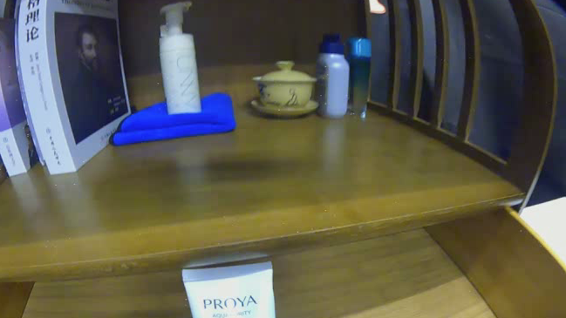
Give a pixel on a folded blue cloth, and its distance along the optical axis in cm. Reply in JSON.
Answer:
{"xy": [174, 122], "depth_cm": 29.3}

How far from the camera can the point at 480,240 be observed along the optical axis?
239 mm

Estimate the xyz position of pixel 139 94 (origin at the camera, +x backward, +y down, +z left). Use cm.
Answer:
(-39.5, -12.8, 21.1)

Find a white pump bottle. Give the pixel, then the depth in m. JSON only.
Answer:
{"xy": [179, 62], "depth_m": 0.308}

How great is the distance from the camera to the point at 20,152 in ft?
0.709

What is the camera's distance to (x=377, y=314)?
202 millimetres

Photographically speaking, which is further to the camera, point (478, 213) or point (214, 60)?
point (214, 60)

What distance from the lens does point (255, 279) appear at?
0.111 meters

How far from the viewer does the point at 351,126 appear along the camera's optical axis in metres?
0.351

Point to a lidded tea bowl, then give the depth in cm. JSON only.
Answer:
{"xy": [285, 90], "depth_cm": 34.1}

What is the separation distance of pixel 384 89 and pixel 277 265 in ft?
1.194

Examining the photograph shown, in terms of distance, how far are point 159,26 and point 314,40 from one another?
244mm

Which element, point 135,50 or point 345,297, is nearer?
point 345,297

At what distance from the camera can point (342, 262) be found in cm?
26.3

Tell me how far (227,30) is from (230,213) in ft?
1.223

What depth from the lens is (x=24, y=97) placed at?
7.08 inches

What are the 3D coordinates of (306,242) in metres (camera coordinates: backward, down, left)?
(-0.141, 0.049, -0.013)

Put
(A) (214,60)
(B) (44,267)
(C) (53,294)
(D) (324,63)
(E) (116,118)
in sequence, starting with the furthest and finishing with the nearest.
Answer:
(A) (214,60), (D) (324,63), (E) (116,118), (C) (53,294), (B) (44,267)

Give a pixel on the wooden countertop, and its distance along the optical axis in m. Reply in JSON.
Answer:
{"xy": [233, 193], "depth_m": 0.177}

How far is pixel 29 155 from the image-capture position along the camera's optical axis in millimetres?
231

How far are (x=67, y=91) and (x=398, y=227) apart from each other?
296mm
